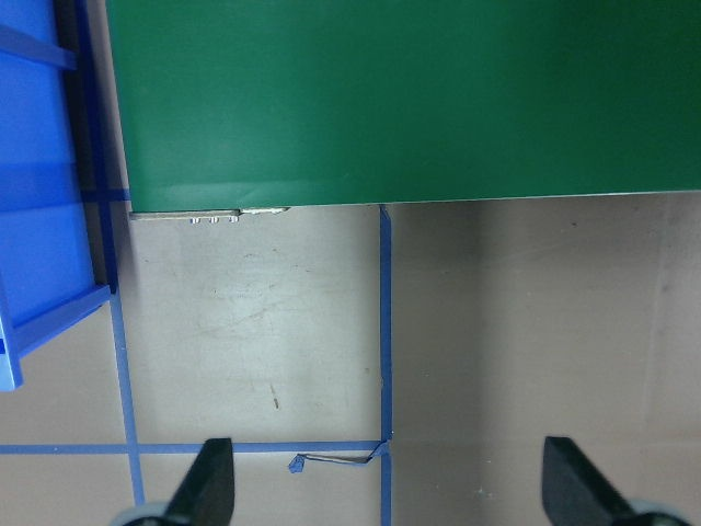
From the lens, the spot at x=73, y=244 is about 41cm away.
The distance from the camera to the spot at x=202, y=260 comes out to 44cm.
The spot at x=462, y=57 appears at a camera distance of 34cm.
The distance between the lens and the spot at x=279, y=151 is 36cm.
